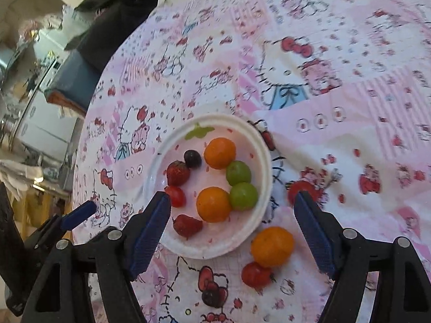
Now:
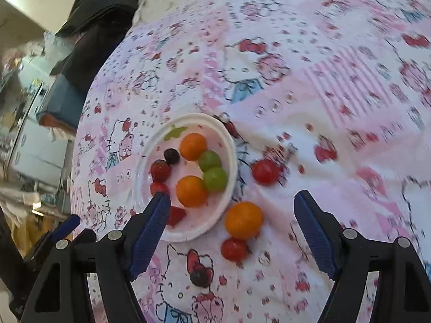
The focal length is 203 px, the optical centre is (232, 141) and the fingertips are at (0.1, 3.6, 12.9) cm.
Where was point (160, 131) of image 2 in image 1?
[181, 128]
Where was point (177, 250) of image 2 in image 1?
[189, 264]
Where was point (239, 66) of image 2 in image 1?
[281, 67]
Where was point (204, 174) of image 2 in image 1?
[232, 188]
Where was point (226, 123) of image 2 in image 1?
[262, 132]
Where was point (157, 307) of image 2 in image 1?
[160, 319]
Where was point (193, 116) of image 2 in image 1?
[221, 116]
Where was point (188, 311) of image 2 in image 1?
out of view
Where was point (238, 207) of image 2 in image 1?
[268, 231]
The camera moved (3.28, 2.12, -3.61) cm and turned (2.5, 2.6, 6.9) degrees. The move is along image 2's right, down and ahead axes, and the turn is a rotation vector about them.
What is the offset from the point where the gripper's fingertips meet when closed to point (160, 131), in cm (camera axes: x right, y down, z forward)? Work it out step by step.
In image 1: (181, 128)
Lens distortion: small
With the camera's turn undone = (181, 128) rotated by (-2.5, -2.6, -6.9) degrees = (170, 144)
Shift in y = 144 - 131 = 13 px
Pixels from centre = 144 - 141 = 3 px
Depth = (focal length * move down - pixels from centre * move ahead) / shift = (203 * 2.12 - 3 * (-3.61)) / 13 = (430.36 - (-10.83)) / 13 = 441.19 / 13 = 33.9 cm
Right of the camera ≈ -12.6 cm
Down from the camera ≈ -1.7 cm
From the fingertips = (right, down, depth) - fingertips = (-12.6, -1.7, 33.9) - (0.1, 3.6, 12.9) = (-12.7, -5.3, 21.0) cm
Is that point where the fingertips would close? no
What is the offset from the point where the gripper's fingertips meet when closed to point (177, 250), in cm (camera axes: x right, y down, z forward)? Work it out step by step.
In image 1: (189, 264)
Lens distortion: too large to triangulate
Estimated depth ≈ 25.5 cm
Right of the camera ≈ -7.9 cm
Down from the camera ≈ 15.7 cm
From the fingertips = (right, down, depth) - fingertips = (-7.9, 15.7, 25.5) - (0.1, 3.6, 12.9) = (-8.0, 12.1, 12.6) cm
Is that point where the fingertips would close? no
